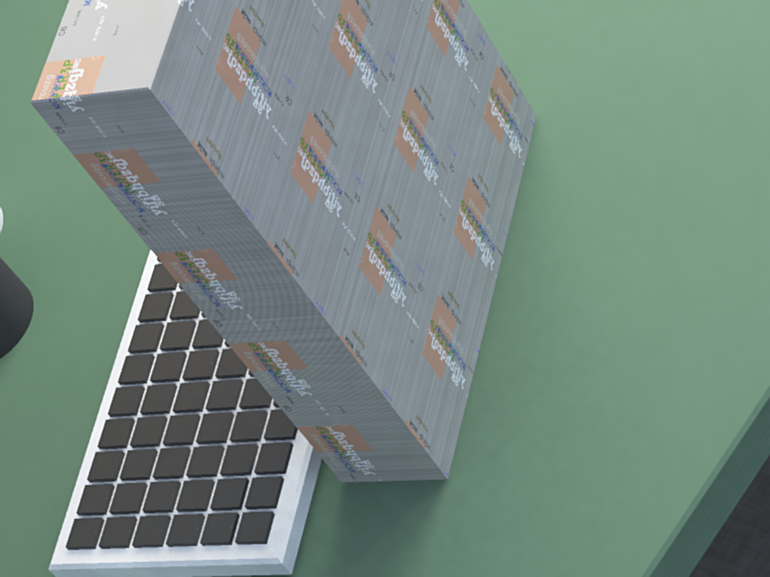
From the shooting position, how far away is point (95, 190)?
1.420 meters

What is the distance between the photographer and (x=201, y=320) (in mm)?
1302

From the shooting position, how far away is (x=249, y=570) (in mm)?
1208

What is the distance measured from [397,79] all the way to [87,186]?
0.304 metres

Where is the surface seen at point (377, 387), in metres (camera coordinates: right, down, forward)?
(-0.003, 0.043, 1.141)

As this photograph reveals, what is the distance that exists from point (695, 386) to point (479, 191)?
152 millimetres

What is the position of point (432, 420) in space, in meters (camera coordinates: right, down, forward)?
(0.022, 0.061, 1.187)

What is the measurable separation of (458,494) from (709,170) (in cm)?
20.0

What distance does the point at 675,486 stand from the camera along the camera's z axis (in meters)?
1.142

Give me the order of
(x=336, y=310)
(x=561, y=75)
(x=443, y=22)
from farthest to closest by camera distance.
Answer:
(x=561, y=75)
(x=443, y=22)
(x=336, y=310)

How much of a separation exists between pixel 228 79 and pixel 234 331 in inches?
5.24

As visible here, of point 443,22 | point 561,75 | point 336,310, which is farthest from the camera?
point 561,75

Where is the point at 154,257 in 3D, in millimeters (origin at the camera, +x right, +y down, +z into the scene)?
(-120, -16, 1348)

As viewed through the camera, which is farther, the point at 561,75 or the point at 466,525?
the point at 561,75

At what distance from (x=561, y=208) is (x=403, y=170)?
0.120m

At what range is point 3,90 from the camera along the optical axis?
59.30 inches

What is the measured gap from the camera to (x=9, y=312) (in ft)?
4.479

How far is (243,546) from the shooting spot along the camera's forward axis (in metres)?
1.207

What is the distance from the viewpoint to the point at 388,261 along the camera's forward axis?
3.798 ft

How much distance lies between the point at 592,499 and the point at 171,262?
220 millimetres

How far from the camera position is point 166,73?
100.3 cm

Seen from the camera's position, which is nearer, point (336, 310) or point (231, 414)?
point (336, 310)

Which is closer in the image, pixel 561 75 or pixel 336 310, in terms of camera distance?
pixel 336 310
